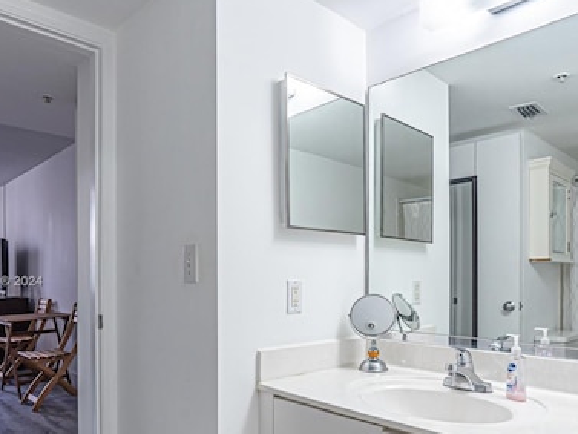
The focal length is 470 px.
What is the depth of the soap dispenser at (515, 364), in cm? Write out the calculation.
Edge pixels: (516, 335), (515, 401)
True span ≈ 19.8 cm
Apparent span = sqrt((516 - 515)^2 + (401 - 335)^2) = 66 px
Depth = focal length * true span / apparent span = 470 * 19.8 / 66 = 141.0 cm
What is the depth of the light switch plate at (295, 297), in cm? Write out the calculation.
Edge pixels: (294, 280), (294, 314)
True span ≈ 12.7 cm
Apparent span = 314 - 280 = 34 px
Depth = focal length * true span / apparent span = 470 * 12.7 / 34 = 175.6 cm
